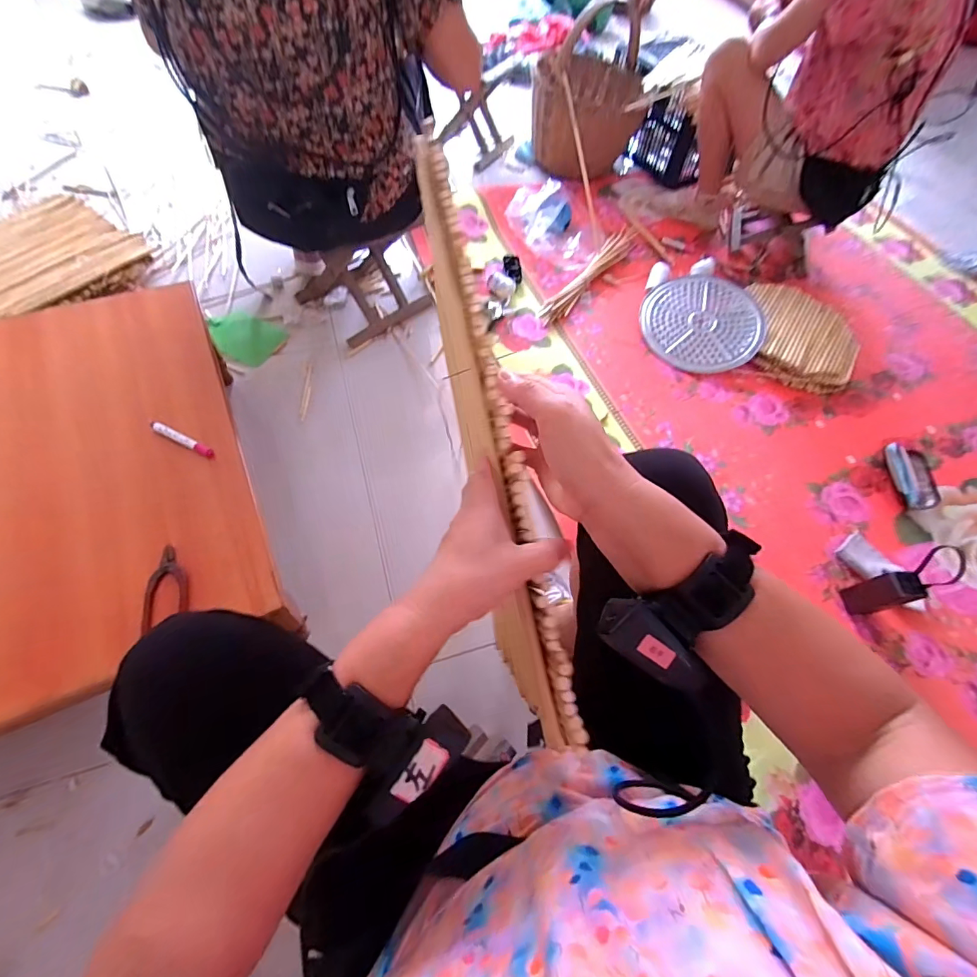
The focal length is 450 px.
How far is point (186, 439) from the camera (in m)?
0.69
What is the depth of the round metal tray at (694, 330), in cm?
125.4
